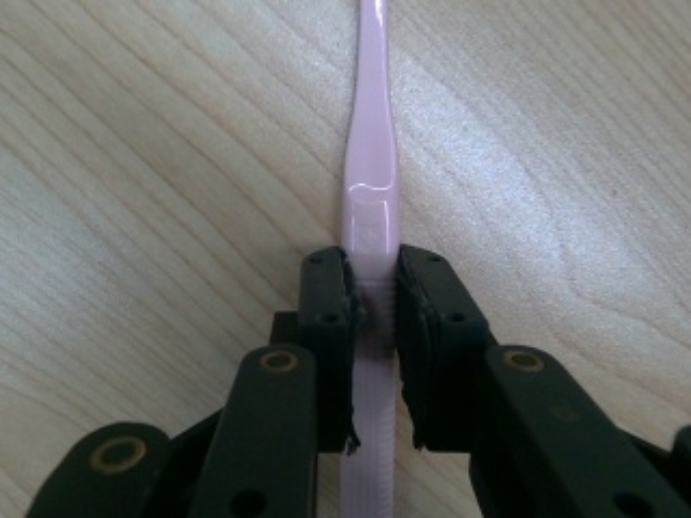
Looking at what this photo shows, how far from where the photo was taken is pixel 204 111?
0.106 m

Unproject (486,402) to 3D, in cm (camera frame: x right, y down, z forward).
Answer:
(2.1, 2.2, 7.1)

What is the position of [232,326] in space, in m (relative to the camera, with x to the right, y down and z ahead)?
(-0.027, 0.016, 0.112)

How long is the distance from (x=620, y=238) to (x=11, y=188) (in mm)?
144

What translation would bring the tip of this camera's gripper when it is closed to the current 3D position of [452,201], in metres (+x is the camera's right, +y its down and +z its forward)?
(0.020, -0.022, -0.003)

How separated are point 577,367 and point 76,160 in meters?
0.129

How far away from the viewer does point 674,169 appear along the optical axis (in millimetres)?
109

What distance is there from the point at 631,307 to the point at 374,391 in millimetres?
66

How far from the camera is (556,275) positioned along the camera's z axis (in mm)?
111

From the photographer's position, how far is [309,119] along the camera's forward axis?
0.107 m

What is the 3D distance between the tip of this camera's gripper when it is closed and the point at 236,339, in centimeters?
3.3

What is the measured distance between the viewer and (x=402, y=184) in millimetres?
107

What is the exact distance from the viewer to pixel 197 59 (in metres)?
0.105

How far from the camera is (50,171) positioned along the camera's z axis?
0.107 meters

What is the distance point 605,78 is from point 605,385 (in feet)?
0.235

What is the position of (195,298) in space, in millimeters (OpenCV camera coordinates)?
(-36, 10, 111)

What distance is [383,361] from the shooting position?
0.095 metres

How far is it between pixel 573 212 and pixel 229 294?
8.2cm

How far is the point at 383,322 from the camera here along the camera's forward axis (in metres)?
0.094

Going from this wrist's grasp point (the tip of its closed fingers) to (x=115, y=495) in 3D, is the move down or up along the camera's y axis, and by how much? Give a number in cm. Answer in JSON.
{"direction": "down", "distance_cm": 1.8}

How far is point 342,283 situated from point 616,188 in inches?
2.81

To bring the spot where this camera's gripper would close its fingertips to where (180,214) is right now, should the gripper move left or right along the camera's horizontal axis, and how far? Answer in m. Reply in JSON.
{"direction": "left", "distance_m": 0.044}
